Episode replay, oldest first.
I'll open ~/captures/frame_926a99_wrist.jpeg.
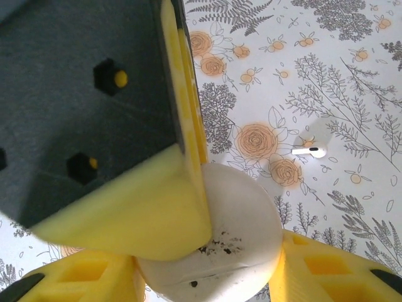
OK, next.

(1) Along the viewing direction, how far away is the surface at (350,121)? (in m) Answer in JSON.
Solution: {"value_m": 0.250}
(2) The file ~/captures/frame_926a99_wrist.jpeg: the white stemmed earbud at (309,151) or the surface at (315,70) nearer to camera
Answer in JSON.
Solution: {"value": "white stemmed earbud at (309,151)"}
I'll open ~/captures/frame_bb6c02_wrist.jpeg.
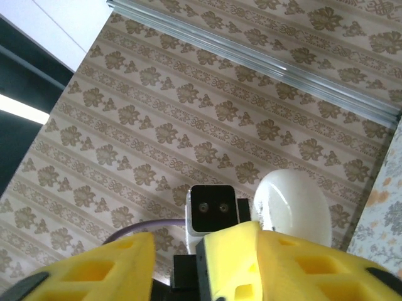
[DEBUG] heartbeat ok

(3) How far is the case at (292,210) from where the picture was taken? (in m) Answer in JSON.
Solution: {"value_m": 0.109}
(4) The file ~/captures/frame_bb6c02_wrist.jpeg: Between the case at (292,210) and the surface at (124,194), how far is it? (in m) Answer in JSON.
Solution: {"value_m": 0.692}
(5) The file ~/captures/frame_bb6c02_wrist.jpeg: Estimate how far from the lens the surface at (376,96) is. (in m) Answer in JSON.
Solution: {"value_m": 0.672}
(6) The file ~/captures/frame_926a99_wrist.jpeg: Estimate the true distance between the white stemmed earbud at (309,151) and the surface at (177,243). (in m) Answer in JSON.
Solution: {"value_m": 0.199}
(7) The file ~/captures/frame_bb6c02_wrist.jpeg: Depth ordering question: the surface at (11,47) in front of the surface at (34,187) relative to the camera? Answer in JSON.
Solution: {"value": false}
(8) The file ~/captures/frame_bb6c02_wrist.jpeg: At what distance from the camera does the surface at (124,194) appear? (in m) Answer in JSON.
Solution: {"value_m": 0.735}
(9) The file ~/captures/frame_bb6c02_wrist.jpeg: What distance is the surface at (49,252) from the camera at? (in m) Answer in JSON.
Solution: {"value_m": 0.720}
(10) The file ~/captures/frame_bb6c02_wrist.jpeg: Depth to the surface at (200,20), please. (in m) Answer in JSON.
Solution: {"value_m": 0.748}
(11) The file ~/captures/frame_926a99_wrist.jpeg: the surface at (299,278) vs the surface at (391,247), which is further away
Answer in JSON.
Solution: {"value": "surface at (391,247)"}
